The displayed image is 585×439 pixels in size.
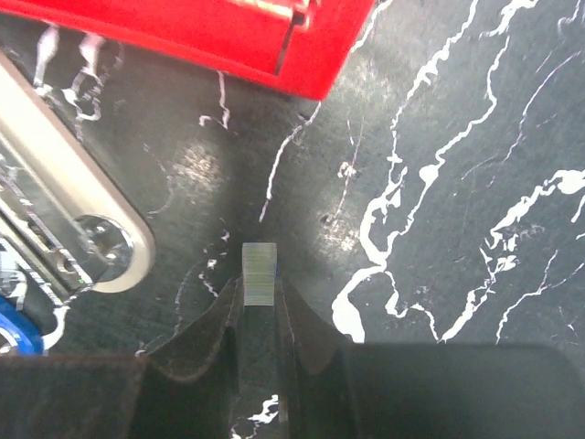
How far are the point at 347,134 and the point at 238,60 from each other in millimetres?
56

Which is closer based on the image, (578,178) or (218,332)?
(218,332)

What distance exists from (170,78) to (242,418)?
158mm

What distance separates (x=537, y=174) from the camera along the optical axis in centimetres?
15.9

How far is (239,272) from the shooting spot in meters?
0.164

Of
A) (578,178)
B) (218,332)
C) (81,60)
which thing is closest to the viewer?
(218,332)

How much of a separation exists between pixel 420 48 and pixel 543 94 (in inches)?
1.93

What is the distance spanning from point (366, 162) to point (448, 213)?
1.57 inches

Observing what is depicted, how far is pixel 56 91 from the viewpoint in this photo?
13.8 cm

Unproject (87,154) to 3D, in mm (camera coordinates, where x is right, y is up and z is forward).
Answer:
(-77, 25, 144)

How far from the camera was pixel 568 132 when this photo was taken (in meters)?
0.154

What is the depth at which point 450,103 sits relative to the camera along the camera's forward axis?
148 millimetres

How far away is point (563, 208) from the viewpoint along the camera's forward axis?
16.4 centimetres

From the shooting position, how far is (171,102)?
0.141 meters

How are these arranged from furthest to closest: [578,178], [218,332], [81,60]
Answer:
[578,178] → [81,60] → [218,332]

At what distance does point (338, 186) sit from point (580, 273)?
11.2cm

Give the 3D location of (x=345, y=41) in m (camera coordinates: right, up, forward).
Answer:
(0.012, 0.041, 0.093)

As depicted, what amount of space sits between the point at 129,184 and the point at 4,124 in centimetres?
4.5

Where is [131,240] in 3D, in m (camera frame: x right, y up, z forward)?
(-0.062, -0.008, 0.149)

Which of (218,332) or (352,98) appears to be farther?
(352,98)

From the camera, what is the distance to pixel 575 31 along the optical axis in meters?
0.143

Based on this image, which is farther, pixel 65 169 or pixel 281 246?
pixel 281 246

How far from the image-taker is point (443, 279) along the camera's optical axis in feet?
0.564
